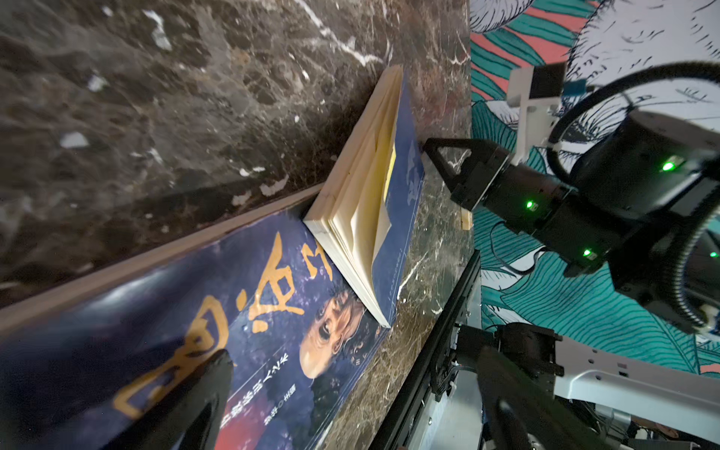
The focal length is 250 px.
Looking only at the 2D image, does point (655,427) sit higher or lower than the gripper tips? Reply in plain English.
In the 2D image, point (655,427) appears lower than the gripper tips.

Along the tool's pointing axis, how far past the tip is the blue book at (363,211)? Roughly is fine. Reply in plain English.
Around 8 cm to go.

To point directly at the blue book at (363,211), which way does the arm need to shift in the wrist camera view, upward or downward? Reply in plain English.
The gripper should go up.

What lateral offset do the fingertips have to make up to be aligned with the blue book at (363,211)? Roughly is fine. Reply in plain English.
I'd say 1 cm right.

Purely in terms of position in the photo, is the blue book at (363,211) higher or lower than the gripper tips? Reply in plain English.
In the photo, the blue book at (363,211) appears higher than the gripper tips.

